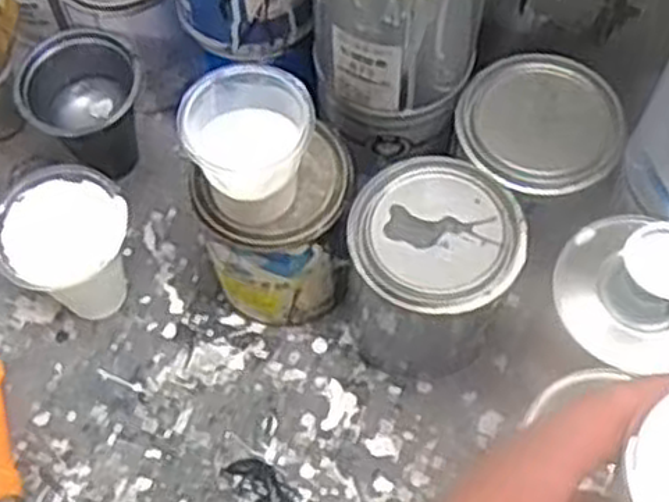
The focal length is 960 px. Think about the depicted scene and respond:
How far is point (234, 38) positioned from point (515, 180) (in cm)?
21.2

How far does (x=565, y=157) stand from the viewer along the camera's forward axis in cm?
65.3

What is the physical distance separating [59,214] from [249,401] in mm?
192

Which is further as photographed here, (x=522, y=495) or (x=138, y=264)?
(x=138, y=264)

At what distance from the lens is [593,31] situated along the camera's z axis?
66.8 cm

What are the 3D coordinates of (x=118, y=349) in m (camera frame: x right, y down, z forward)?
(-0.163, 0.075, 0.721)

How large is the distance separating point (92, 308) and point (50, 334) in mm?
37

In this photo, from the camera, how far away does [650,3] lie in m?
0.624

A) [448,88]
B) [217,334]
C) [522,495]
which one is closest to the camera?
[522,495]

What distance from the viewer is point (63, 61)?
720mm

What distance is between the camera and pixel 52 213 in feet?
2.124

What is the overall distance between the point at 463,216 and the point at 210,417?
23.8 cm

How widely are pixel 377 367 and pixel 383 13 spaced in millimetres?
268

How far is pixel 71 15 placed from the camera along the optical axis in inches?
28.45

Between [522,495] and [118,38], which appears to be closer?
[522,495]

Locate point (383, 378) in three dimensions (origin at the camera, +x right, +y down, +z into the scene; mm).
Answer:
(35, 93, 705)

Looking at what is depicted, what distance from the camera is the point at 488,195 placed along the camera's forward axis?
0.615 metres

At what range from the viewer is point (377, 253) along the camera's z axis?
0.599m

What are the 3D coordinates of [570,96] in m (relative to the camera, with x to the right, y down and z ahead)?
(0.157, -0.103, 0.654)

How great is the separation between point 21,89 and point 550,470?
53.7 cm

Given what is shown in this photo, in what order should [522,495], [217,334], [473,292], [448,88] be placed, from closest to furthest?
1. [522,495]
2. [473,292]
3. [448,88]
4. [217,334]

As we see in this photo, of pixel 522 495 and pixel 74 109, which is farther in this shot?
pixel 74 109

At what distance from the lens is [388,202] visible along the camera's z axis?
0.616 m
